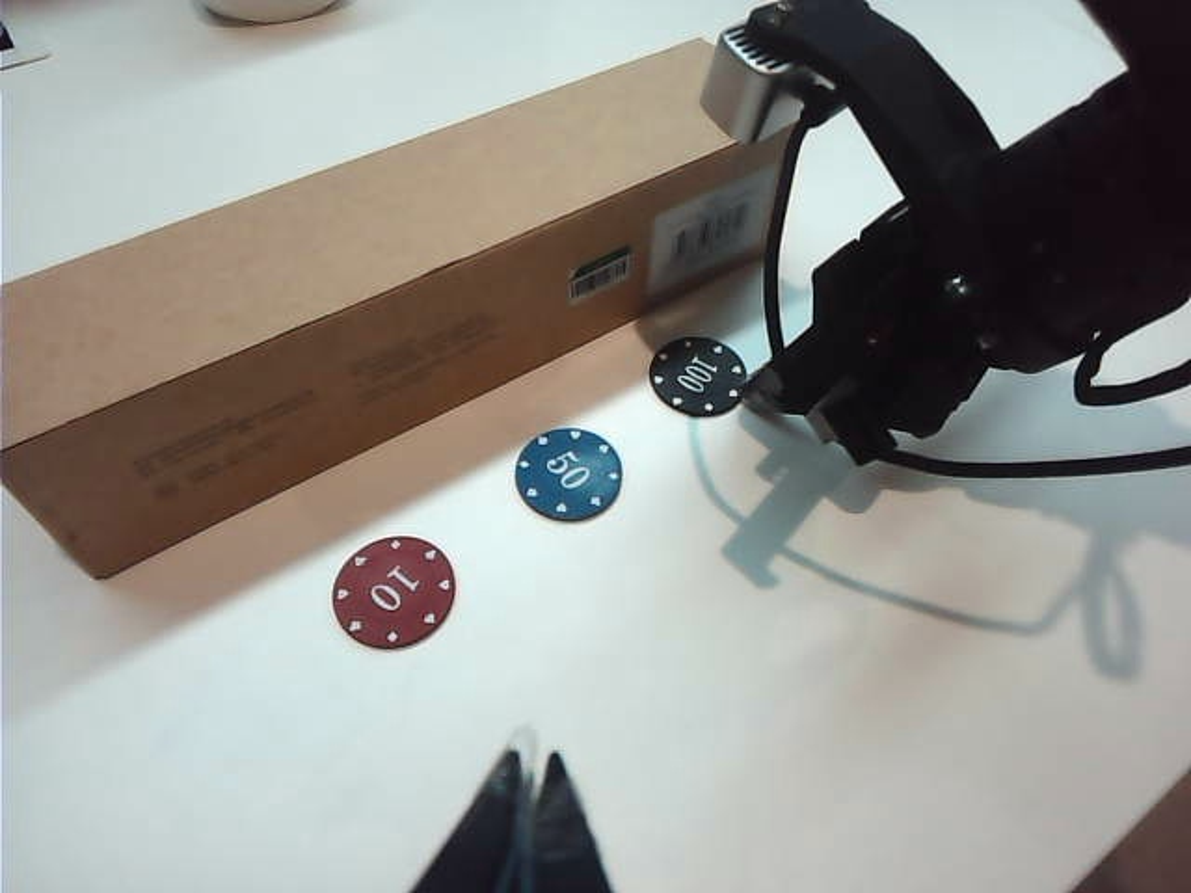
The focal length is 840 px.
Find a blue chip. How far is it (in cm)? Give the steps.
Location: (568, 469)
Opposite edges: (516, 474), (620, 474)
Size in pixels = 620 - 516 = 104 px
Physical size: about 3.7 cm
Depth = focal length * physical size / size in pixels = 840 * 3.7 / 104 = 29.9 cm
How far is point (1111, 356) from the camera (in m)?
0.350
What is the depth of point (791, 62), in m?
0.229
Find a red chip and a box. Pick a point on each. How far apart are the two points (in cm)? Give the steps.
Red chip: pixel (395, 586), depth: about 27.4 cm
Box: pixel (200, 363), depth: about 23.9 cm
Offset across the image: about 8.3 cm
Depth offset = 27.4 - 23.9 = 3.5 cm
Total distance = sqrt(offset across the image^2 + depth offset^2) = sqrt(8.3^2 + 3.5^2) = 9.0 cm
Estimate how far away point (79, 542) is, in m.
0.254
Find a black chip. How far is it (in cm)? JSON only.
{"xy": [696, 373], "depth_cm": 33.3}
